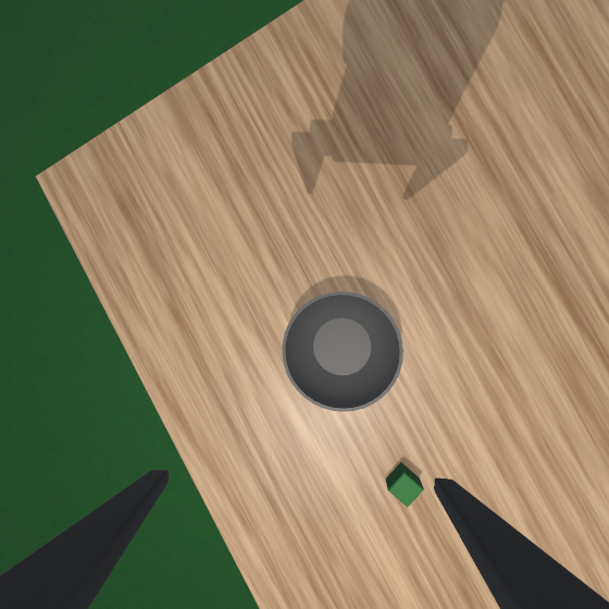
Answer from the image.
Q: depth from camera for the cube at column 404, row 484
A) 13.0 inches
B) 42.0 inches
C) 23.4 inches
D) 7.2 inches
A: A)
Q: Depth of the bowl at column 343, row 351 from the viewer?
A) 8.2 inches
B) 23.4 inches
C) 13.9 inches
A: C)
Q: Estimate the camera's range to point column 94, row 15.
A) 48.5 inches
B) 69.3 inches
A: A)
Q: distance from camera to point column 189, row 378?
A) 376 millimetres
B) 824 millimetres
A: A)
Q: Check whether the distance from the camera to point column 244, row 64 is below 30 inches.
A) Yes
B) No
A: A)
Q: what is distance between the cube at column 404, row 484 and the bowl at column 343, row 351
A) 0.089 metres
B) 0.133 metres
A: B)
